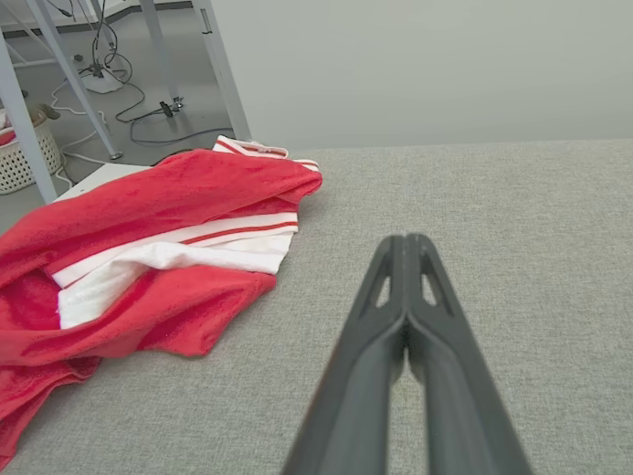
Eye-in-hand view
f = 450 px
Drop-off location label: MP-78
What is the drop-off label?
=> The drop-off label is MP-78.
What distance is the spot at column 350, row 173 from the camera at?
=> Around 41.7 cm
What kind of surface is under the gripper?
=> A grey, fabric-like surface
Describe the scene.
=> A dark gripper points out over a grey, fabric-textured surface, with a crumpled red and white cloth lying to the left. Behind it is a plain pale panel or wall. At the upper left, cables and a power strip lie on a grey floor near metal legs and part of a pale basket.
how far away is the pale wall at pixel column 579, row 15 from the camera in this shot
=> Around 50.5 cm
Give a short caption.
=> Gripper beside a crumpled red and white garment
